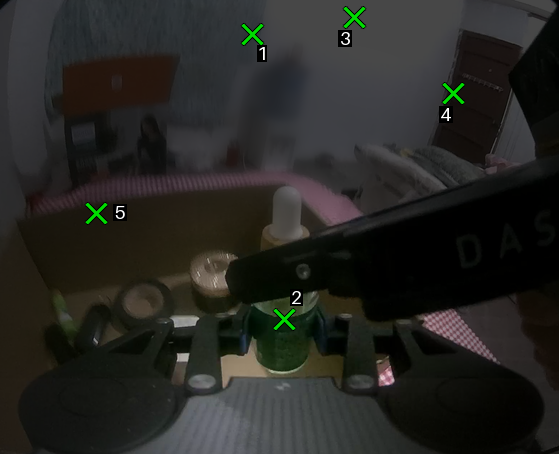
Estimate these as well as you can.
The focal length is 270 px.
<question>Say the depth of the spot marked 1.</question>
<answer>~1.47 m</answer>
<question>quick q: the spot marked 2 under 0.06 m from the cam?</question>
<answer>Nope</answer>
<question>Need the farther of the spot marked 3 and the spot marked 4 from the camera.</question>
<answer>The spot marked 4</answer>
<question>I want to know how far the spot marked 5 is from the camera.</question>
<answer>~0.23 m</answer>
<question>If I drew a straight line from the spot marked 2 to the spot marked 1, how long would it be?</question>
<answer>~1.93 m</answer>
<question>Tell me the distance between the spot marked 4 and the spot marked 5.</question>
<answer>~3.46 m</answer>
